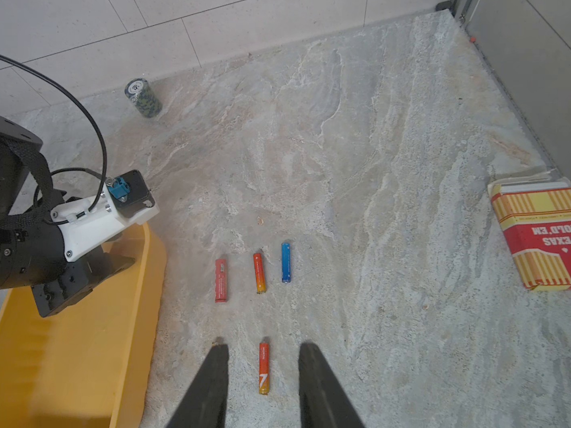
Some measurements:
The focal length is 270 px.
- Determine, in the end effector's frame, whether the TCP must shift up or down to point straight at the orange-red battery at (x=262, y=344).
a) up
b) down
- b
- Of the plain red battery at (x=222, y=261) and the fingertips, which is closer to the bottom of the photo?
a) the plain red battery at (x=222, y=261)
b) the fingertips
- b
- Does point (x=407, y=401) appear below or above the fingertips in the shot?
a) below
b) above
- a
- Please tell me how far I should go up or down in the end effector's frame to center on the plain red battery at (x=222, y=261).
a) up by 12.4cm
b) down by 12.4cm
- b
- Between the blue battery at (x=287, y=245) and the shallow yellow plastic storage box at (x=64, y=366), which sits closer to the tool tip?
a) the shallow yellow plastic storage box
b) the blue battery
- b
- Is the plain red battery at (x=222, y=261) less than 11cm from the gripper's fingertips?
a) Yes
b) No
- b
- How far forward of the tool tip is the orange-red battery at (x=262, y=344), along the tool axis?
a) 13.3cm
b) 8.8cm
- a
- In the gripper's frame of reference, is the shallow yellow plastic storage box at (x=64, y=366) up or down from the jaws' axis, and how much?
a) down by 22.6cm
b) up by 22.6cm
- a
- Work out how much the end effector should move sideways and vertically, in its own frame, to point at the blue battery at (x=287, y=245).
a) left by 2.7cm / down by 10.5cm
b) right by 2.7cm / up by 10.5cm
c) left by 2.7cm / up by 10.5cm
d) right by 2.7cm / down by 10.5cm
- d
